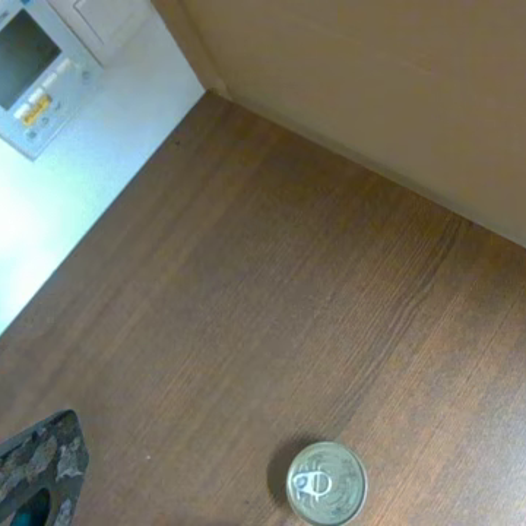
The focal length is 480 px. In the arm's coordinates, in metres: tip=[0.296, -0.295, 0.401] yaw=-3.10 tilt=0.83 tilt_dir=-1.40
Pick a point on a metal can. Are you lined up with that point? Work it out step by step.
Metal can: pixel (326, 479)
Where the gripper would land if lowered straight down: (393, 451)
Gap right in the picture ≈ -0.063 m
Gap up in the picture ≈ -0.025 m
Picture right, in the arm's axes = (cos(yaw), sin(yaw)) = (cos(-3.10), sin(-3.10)) = (-0.999, -0.042)
Picture up, in the arm's axes = (-sin(yaw), cos(yaw)) = (0.042, -0.999)
Move = gap right * picture right + gap up * picture up = -0.063 * (-0.999, -0.042) + (-0.025) * (0.042, -0.999) = (0.062, 0.028) m
Target = tip + move = (0.296, -0.295) + (0.062, 0.028) = (0.358, -0.267) m
Distance to move = sqrt(0.062^2 + 0.028^2) = 0.068 m
Lined up (within 0.02 m)? 0.068 >= 0.02, so no
